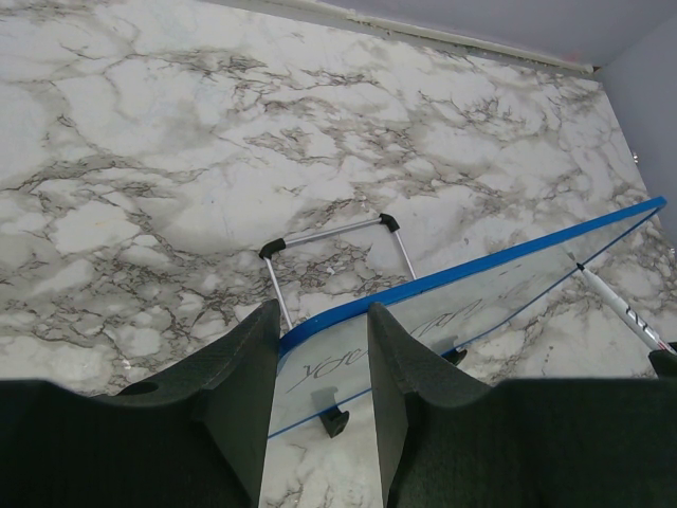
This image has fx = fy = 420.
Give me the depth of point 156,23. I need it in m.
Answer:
0.399 meters.
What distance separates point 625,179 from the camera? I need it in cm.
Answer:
70.2 centimeters.
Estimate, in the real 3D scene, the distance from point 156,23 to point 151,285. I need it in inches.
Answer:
10.3 inches.
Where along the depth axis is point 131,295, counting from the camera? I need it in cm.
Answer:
31.8 centimeters.
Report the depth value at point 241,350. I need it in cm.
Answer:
9.8 centimeters.
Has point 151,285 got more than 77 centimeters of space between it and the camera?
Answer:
No.
